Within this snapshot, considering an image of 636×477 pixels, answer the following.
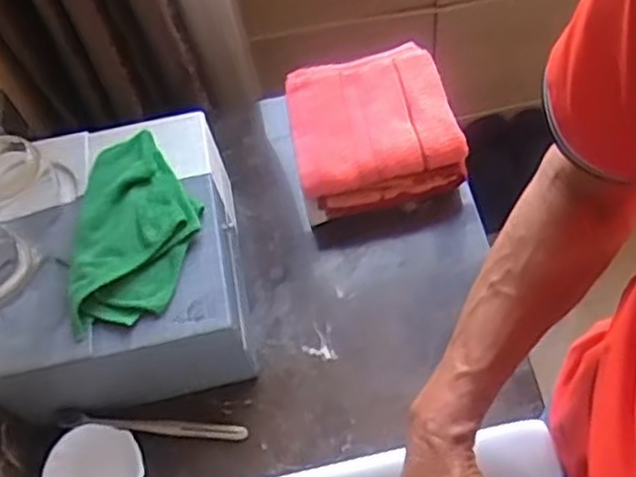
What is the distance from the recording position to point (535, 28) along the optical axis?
1.230 metres

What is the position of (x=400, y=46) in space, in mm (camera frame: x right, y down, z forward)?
(98, -227, 852)

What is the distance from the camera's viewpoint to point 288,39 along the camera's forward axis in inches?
45.76

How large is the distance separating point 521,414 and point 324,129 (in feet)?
1.195

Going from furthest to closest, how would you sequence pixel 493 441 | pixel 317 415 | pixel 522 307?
pixel 317 415
pixel 493 441
pixel 522 307

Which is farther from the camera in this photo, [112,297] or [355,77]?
[355,77]

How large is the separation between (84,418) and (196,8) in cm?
56.6

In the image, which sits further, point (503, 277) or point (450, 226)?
point (450, 226)

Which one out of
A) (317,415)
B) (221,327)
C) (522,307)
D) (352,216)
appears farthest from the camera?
(352,216)

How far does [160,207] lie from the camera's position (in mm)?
695

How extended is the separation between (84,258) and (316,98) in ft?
1.023

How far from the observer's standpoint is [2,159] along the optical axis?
2.307 ft

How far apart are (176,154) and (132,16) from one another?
253 mm

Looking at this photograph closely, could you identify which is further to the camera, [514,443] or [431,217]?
[431,217]

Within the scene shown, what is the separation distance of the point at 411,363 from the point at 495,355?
0.265 metres

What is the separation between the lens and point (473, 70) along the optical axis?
125.0 centimetres

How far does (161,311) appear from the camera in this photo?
26.17 inches

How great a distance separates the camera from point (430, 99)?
2.643 feet

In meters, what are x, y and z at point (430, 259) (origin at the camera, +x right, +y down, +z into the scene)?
(0.127, 0.023, 0.814)

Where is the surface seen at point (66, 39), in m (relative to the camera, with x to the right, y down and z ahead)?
(-0.300, -0.239, 0.895)

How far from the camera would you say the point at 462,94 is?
4.222 feet

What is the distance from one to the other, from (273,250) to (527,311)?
393 mm

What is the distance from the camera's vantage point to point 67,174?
75.2cm
